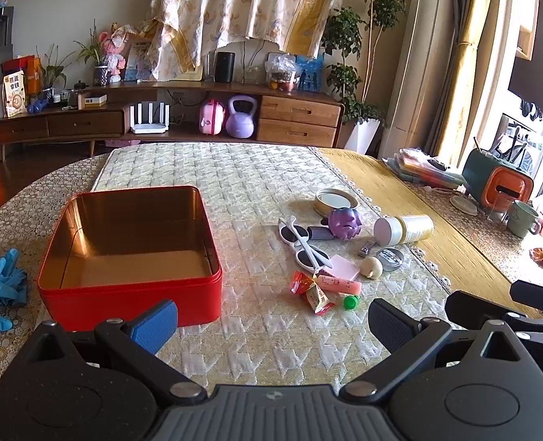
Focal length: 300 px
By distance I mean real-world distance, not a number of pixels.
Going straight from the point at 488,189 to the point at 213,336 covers 74.1 centimeters.
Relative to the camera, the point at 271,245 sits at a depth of 40.9 centimeters.
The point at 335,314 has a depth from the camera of 31.6 centimeters.
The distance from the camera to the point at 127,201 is 36.9 centimeters.
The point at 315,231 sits 42.8 centimeters from the camera.
